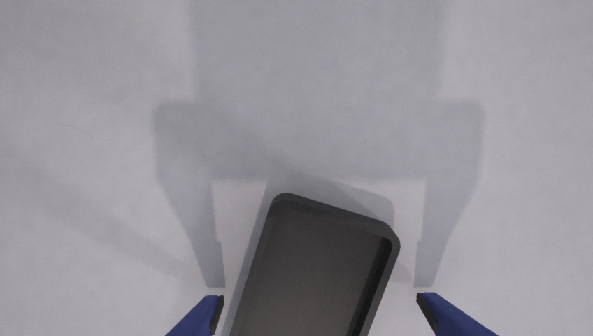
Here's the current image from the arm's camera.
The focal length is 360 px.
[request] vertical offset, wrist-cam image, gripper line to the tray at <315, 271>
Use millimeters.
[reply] up by 11 mm
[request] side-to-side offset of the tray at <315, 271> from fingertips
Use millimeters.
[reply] left by 2 mm
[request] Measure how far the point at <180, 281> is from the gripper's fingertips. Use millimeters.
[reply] roughly 61 mm
